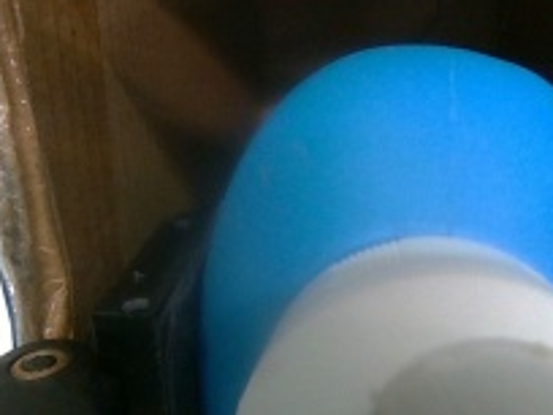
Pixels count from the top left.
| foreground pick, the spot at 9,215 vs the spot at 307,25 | the spot at 9,215 |
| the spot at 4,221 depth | 7.1 cm |
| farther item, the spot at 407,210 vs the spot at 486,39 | the spot at 486,39 |
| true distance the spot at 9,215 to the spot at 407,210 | 4.7 cm |
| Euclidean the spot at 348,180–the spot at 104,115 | 3.4 cm |
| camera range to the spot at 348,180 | 7.1 cm |
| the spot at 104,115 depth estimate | 8.0 cm |
